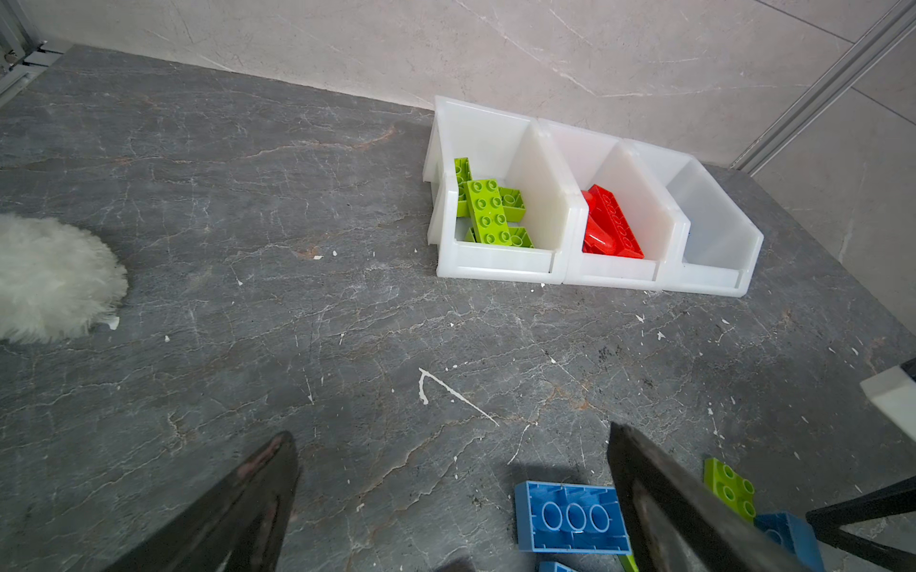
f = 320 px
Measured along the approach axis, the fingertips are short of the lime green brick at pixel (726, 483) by 8.7 centimetres.
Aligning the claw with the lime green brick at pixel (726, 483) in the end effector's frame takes 20.8 centimetres right and 15.8 centimetres down.
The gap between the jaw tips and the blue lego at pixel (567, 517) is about 14.5 centimetres.
